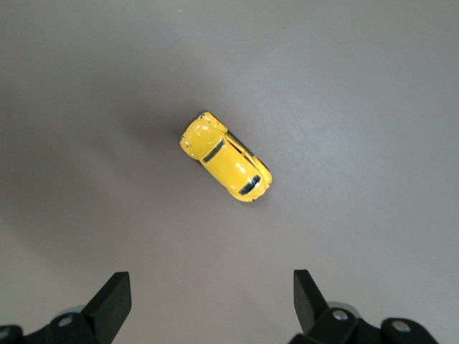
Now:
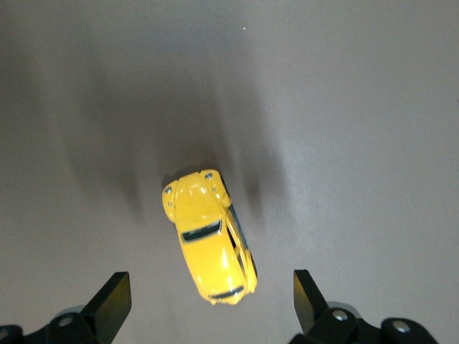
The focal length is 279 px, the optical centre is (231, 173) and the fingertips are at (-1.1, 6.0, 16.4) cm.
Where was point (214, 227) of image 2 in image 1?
[219, 144]
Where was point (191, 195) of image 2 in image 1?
[198, 134]
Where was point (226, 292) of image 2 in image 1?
[248, 185]
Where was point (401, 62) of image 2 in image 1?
out of view
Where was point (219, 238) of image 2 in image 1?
[225, 149]
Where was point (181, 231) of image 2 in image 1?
[201, 158]
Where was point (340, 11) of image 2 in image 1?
out of view
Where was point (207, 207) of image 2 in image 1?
[210, 135]
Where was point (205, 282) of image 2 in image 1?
[232, 183]
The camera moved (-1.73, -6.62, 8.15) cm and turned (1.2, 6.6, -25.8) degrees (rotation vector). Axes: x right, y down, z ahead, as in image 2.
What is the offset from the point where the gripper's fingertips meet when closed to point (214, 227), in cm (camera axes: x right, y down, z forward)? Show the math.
Match in image 1: (219, 144)
Lens distortion: small
With the camera's turn undone = (219, 144) rotated by (-1.2, -6.6, 25.8) degrees = (200, 140)
Parallax in y = 140 - 227 = -87 px
Pixels from centre = 140 - 173 = -33 px
Depth = (focal length × move down - pixels from centre × move ahead) / parallax = (279 × (-6.62) - (-33) × 8.15) / (-87) = (-1846.98 - (-268.95)) / (-87) = -1578.03 / (-87) = 18.1 cm
Right of the camera = (x - centre x) × depth / focal length = (214 - 231) × 18.1 / 279 = -1.1 cm
Down from the camera = (y - centre y) × depth / focal length = (227 - 173) × 18.1 / 279 = 3.5 cm
From the fingertips = (right, down, depth) - fingertips = (-1.1, 3.5, 18.1) - (-1.1, 6.0, 16.4) = (0.0, -2.5, 1.7) cm
Between the fingers? no
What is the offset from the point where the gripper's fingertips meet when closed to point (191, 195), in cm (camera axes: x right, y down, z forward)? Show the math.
Match in image 1: (198, 134)
Lens distortion: small
With the camera's turn undone = (198, 134) rotated by (-1.2, -6.6, 25.8) degrees = (186, 121)
Parallax in y = 121 - 195 = -74 px
Pixels from centre = 121 - 173 = -52 px
Depth = (focal length × move down - pixels from centre × move ahead) / parallax = (279 × (-6.62) - (-52) × 8.15) / (-74) = (-1846.98 - (-423.8)) / (-74) = -1423.18 / (-74) = 19.2 cm
Right of the camera = (x - centre x) × depth / focal length = (191 - 231) × 19.2 / 279 = -2.8 cm
Down from the camera = (y - centre y) × depth / focal length = (195 - 173) × 19.2 / 279 = 1.5 cm
From the fingertips = (right, down, depth) - fingertips = (-2.8, 1.5, 19.2) - (-1.1, 6.0, 16.4) = (-1.7, -4.5, 2.8) cm
Between the fingers? no
